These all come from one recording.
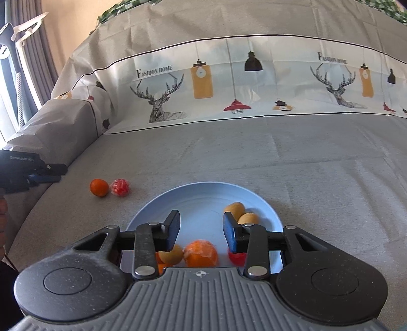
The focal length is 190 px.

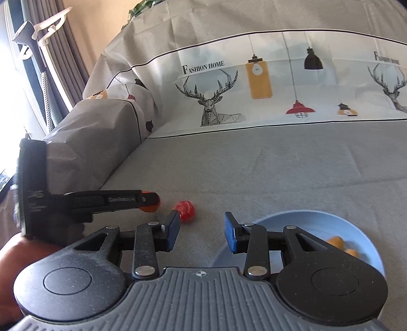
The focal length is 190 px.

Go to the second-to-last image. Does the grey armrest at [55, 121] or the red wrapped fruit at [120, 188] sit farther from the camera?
The grey armrest
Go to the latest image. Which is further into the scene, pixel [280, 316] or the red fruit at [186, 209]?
The red fruit at [186, 209]
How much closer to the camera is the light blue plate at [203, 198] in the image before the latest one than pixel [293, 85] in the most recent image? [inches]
6.5 in
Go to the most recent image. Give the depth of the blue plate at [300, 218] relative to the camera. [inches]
8.0 in
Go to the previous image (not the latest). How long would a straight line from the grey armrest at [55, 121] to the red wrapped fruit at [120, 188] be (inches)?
11.1 in
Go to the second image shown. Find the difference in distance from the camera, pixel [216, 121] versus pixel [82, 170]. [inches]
7.2 in
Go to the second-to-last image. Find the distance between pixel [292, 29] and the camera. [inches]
16.8 in
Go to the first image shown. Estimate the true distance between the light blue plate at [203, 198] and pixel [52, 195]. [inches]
13.5 in
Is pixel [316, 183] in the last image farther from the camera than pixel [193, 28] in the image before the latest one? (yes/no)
No
